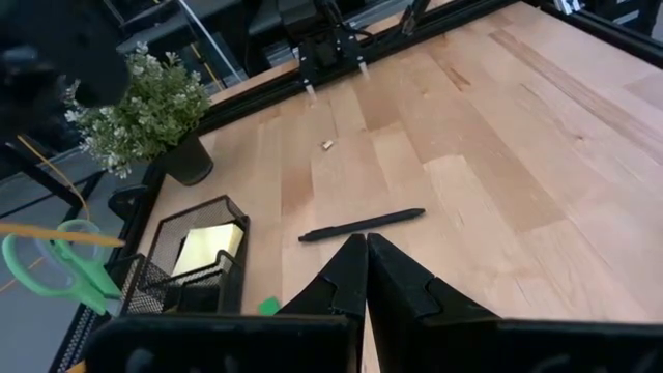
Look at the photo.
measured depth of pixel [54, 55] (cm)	15.3
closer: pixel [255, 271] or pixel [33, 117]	pixel [33, 117]
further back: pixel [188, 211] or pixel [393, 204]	pixel [188, 211]
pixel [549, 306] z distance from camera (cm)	25.9
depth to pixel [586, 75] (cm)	41.0
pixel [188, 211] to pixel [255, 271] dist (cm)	13.2
